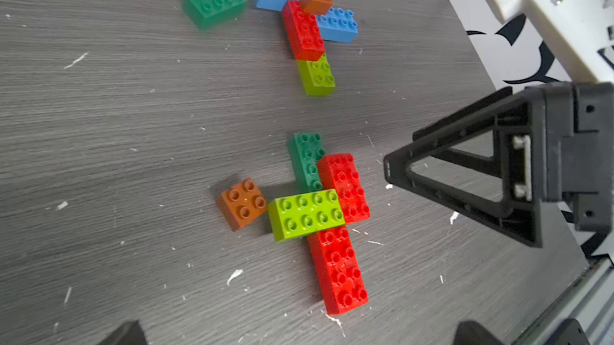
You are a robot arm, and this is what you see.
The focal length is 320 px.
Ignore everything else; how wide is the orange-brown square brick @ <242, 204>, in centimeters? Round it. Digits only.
4
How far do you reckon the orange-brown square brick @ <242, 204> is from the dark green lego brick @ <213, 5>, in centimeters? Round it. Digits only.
20
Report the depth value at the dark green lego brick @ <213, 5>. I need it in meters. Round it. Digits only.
0.34
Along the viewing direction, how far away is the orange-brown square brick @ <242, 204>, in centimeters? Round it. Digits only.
27
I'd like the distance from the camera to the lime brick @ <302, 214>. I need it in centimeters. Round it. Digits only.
27
